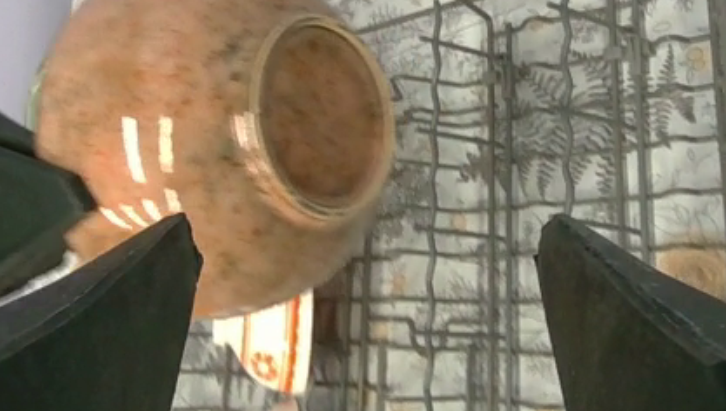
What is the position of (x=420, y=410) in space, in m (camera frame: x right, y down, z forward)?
(0.037, 0.130, 0.497)

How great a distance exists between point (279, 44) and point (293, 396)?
32.7cm

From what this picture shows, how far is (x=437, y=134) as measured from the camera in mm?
517

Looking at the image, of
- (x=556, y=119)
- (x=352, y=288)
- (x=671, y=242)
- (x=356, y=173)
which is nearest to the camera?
(x=356, y=173)

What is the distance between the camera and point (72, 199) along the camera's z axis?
21.9 cm

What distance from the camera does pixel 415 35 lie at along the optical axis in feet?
1.81

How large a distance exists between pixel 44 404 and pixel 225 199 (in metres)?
0.13

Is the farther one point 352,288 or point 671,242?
point 352,288

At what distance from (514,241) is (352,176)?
0.25m

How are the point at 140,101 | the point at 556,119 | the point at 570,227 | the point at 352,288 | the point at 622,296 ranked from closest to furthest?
the point at 622,296, the point at 570,227, the point at 140,101, the point at 556,119, the point at 352,288

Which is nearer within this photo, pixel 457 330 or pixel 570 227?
pixel 570 227

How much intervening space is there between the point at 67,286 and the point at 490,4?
0.45m

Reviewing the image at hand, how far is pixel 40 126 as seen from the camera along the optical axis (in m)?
0.23

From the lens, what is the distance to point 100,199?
0.721 ft

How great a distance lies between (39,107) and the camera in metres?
0.23

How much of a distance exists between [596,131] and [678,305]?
37.0cm

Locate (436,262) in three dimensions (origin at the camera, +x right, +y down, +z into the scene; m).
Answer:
(0.049, 0.037, 0.507)

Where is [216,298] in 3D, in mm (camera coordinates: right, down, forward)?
(-45, 28, 235)

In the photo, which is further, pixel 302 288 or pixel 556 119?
pixel 556 119

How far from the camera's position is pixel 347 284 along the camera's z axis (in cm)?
55.3

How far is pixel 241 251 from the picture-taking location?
0.23 metres

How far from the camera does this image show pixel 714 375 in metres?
0.07

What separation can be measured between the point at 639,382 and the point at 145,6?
17.9 centimetres
